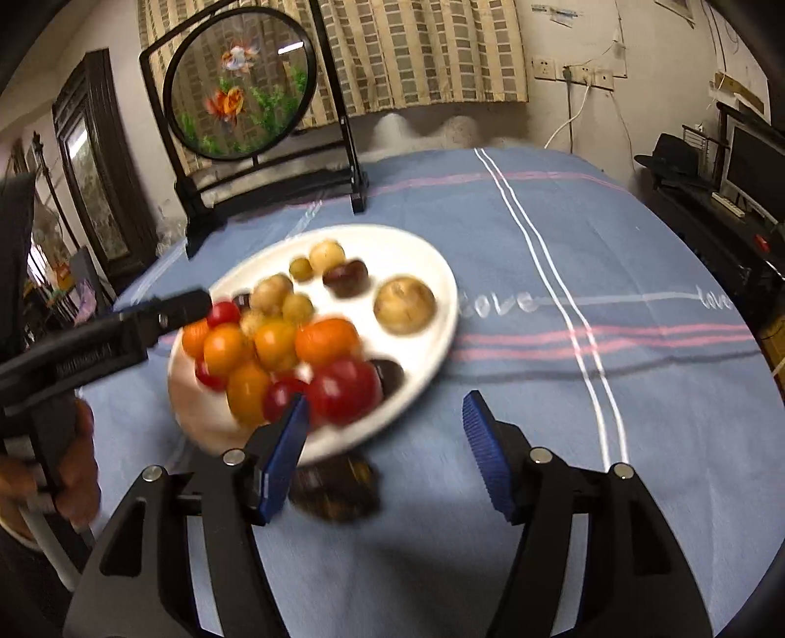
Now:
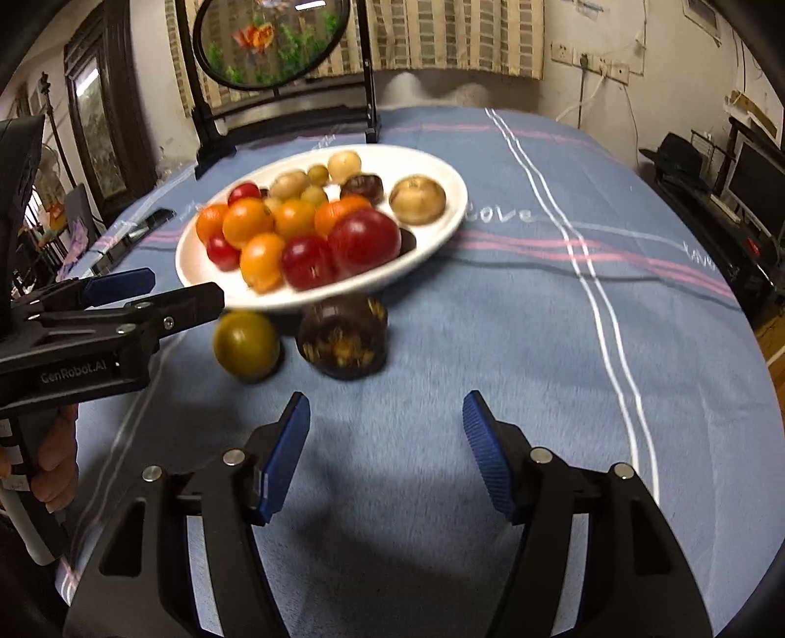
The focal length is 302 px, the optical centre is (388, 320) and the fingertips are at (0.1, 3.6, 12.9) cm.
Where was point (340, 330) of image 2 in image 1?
[326, 496]
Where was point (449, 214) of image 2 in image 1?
[441, 319]
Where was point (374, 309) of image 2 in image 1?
[358, 471]
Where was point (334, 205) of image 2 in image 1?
[313, 331]
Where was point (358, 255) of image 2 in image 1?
[337, 413]
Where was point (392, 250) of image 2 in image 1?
[373, 400]
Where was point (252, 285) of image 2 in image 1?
[242, 421]
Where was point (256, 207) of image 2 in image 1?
[234, 339]
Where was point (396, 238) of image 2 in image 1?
[376, 389]
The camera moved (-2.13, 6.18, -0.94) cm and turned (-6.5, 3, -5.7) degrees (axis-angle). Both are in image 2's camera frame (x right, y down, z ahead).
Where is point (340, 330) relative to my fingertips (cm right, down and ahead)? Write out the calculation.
In image 1: (326, 496)
Lens distortion: too large to triangulate
Estimated depth ≈ 14.3 cm
Right of the camera = (x - centre x) × depth / focal length = (340 - 388) × 14.3 / 302 = -2.3 cm
Down from the camera = (y - centre y) × depth / focal length = (330 - 320) × 14.3 / 302 = 0.5 cm
Offset = (right, down, depth) - fingertips = (-2.3, 0.5, 14.3) - (0.1, 3.6, 12.9) = (-2.4, -3.1, 1.4) cm
Between the fingers? no
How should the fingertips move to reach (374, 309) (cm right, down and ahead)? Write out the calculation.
In image 1: (358, 471)
Lens distortion: too large to triangulate
Estimated depth ≈ 14.9 cm
Right of the camera = (x - centre x) × depth / focal length = (374 - 388) × 14.9 / 302 = -0.7 cm
Down from the camera = (y - centre y) × depth / focal length = (309 - 320) × 14.9 / 302 = -0.5 cm
Offset = (right, down, depth) - fingertips = (-0.7, -0.5, 14.9) - (0.1, 3.6, 12.9) = (-0.8, -4.1, 2.0) cm
Between the fingers? no
